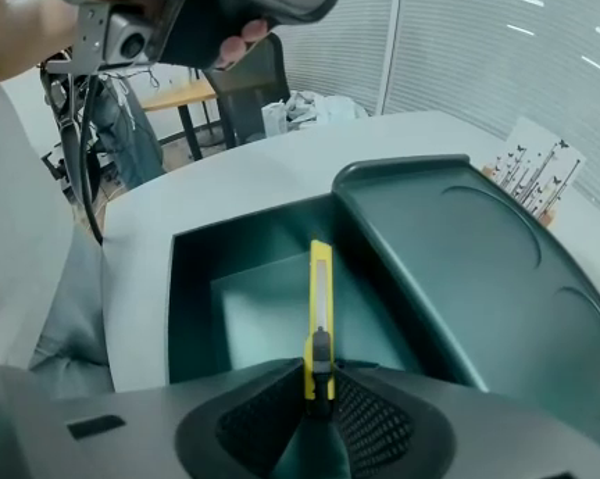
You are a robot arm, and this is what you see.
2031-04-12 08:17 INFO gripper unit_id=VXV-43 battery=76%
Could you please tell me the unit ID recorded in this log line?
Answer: VXV-43
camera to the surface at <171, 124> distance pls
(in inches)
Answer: about 106.9 inches
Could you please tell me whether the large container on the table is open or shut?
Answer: The container is open, and its inside is visible.
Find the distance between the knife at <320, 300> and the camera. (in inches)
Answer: about 4.9 inches
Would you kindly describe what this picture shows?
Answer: A gripper holds a yellow utility knife over a dark green container on a white table, with a person's hand holding a device above and a chair and window blinds in the background.
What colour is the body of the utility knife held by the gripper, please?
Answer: The body of the utility knife is yellow.
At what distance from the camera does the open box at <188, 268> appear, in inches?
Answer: about 5.3 inches
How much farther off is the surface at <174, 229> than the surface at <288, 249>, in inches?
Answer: about 2.1 inches
